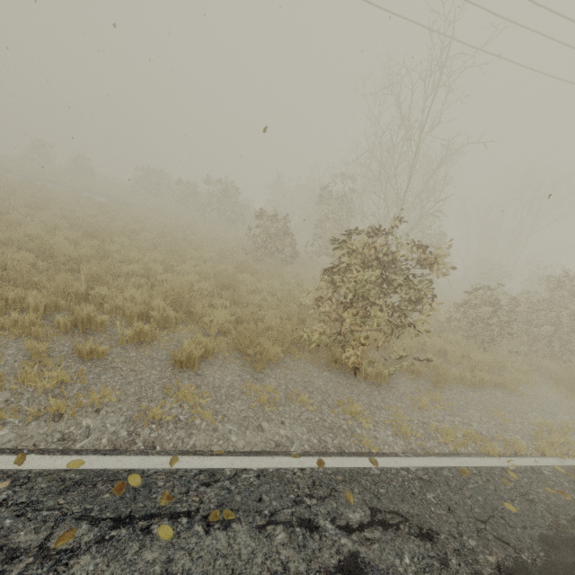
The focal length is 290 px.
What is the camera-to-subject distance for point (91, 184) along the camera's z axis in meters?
24.0

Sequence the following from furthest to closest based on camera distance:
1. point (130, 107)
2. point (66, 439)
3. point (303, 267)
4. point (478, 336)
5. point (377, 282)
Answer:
point (130, 107) → point (303, 267) → point (478, 336) → point (377, 282) → point (66, 439)

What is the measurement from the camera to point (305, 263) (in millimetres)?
15219

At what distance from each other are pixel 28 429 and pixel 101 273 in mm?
4583

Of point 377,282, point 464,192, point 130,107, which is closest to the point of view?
point 377,282

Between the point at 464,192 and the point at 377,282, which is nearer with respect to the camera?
the point at 377,282

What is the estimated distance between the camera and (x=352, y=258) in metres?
6.07

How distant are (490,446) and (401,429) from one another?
57.0 inches

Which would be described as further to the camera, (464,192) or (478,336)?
(464,192)

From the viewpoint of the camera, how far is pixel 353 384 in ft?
19.3

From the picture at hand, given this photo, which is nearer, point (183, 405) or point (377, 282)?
point (183, 405)

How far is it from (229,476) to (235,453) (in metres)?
0.37

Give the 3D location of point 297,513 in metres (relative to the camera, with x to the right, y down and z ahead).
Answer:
(0.10, 2.29, 2.92)

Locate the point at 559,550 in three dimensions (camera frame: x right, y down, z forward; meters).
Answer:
(3.08, 2.98, 3.26)

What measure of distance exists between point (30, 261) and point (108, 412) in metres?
5.08

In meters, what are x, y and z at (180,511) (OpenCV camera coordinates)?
(-0.99, 2.07, 2.66)

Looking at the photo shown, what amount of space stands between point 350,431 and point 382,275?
2890 mm

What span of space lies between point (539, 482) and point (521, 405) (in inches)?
127

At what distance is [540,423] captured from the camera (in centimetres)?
620

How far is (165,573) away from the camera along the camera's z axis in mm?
2207

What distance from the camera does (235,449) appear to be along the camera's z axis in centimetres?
361

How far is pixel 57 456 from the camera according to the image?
2.88 metres

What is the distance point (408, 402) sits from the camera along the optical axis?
5.74 metres
